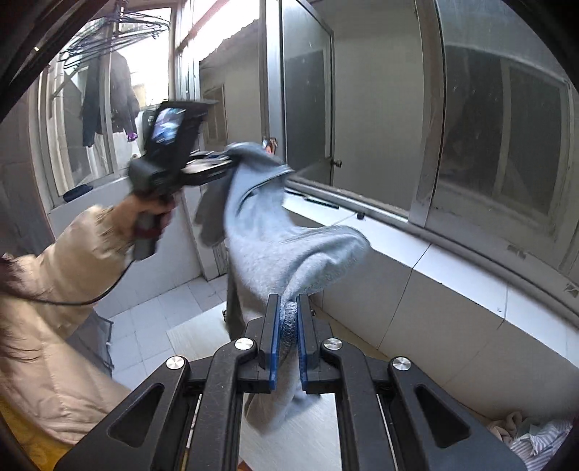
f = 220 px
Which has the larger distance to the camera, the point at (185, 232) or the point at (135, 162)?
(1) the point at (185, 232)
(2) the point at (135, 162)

1

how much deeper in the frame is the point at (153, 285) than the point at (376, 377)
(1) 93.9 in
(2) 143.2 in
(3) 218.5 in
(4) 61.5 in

4

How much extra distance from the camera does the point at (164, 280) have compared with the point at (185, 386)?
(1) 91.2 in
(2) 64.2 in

2

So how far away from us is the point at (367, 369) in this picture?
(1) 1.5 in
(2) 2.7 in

2

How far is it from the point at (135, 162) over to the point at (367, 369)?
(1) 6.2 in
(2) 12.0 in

2

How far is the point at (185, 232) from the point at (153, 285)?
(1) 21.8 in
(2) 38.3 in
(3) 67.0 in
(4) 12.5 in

1

